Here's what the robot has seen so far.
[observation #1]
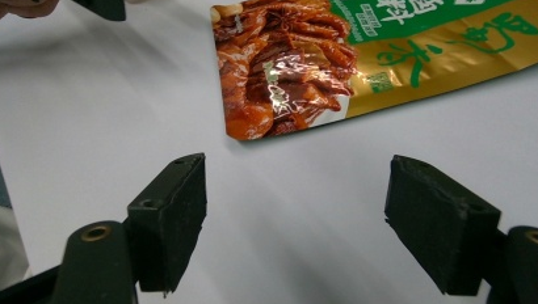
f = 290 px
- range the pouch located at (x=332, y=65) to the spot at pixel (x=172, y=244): 16 centimeters.
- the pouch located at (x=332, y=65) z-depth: 19 centimeters.
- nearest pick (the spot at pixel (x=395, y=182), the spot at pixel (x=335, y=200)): The spot at pixel (x=395, y=182).
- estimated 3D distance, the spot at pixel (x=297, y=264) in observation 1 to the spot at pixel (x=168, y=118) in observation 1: 13 centimeters.
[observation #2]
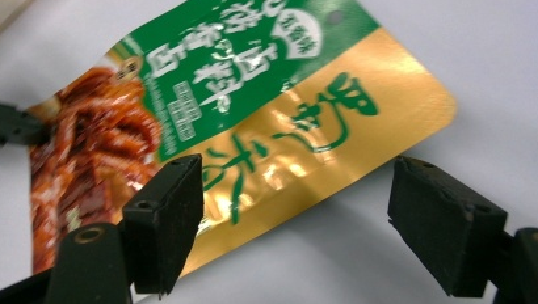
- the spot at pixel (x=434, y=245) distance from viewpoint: 8 centimeters.
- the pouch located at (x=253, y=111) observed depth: 16 centimeters.
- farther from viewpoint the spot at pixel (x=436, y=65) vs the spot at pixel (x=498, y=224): The spot at pixel (x=436, y=65).
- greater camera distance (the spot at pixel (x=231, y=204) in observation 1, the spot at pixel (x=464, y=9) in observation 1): The spot at pixel (x=464, y=9) in observation 1.
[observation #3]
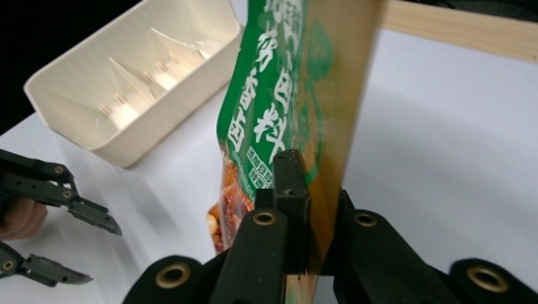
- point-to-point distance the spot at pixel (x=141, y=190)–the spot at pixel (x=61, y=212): 11 centimeters.
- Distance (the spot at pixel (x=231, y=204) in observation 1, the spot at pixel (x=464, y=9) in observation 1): 21 centimeters.
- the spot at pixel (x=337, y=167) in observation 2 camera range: 14 centimeters.
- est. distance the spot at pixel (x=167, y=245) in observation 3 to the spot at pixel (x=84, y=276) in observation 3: 7 centimeters.
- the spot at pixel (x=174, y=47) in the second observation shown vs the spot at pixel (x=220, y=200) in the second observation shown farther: The spot at pixel (x=174, y=47) in the second observation shown.
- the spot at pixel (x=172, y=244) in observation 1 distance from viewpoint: 7 centimeters.
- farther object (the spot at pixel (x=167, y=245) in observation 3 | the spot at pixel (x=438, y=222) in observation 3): The spot at pixel (x=167, y=245) in observation 3.
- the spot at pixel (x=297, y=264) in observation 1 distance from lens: 13 centimeters.
